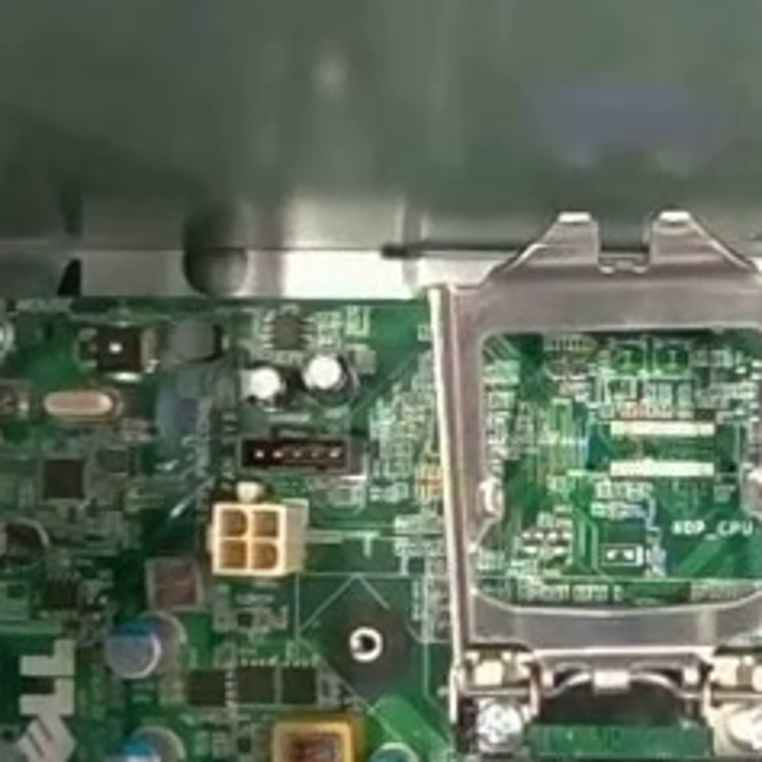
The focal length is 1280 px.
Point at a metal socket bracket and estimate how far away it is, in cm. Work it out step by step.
Pixel: (734, 647)
Edges: (623, 256), (639, 680)
Size in the image = √((639 - 623)² + (680 - 256)²) = 424 px
True size ≈ 5.9 cm
Distance from the camera = focal length · true size / size in the image = 1280 · 5.9 / 424 = 17.8 cm
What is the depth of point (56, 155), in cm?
13.8
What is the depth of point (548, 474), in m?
0.185
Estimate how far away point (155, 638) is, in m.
0.176
